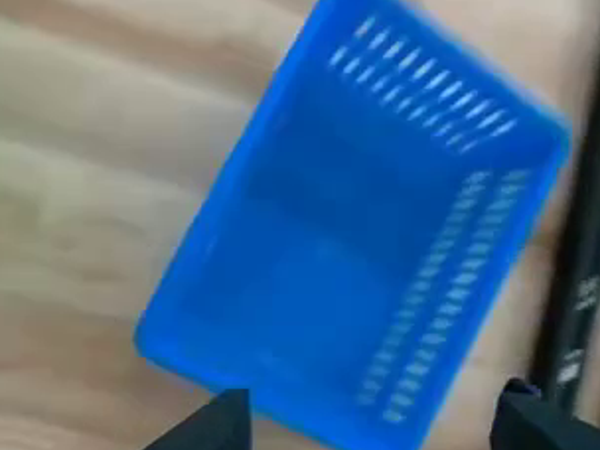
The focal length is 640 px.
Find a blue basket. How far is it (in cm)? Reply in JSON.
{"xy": [352, 224], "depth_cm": 29.3}
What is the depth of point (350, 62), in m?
0.271
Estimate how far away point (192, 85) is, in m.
0.269
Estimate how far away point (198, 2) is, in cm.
26.7
